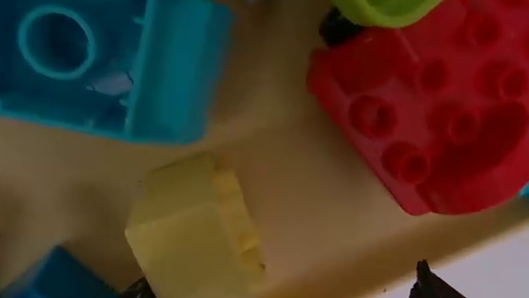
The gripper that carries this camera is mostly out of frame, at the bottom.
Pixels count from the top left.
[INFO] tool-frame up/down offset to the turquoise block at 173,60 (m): up: 0.055
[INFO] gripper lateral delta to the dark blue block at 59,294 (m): left: 0.057
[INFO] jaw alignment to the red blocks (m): right: 0.023, then up: 0.044
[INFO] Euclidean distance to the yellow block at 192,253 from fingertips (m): 0.027
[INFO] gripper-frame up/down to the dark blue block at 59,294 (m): down: 0.002
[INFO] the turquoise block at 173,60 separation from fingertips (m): 0.060
